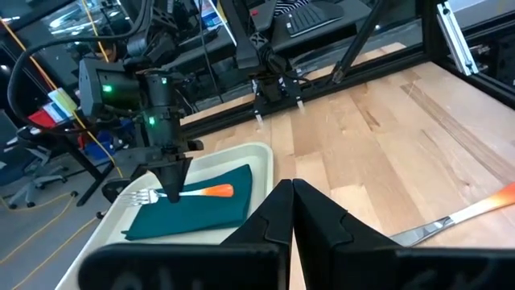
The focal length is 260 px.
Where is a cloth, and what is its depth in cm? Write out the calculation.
Location: (201, 213)
Endpoints: (125, 235), (250, 192)
Size in pixels = √((250 − 125)² + (235 − 192)²) = 132 px
Physical size ≈ 23.4 cm
Distance from the camera = focal length × physical size ÷ size in pixels = 260 × 23.4 ÷ 132 = 46.1 cm
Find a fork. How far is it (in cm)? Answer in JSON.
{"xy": [146, 196], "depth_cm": 54.5}
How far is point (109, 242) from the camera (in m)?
0.470
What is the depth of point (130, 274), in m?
0.037
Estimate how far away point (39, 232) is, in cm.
255.1
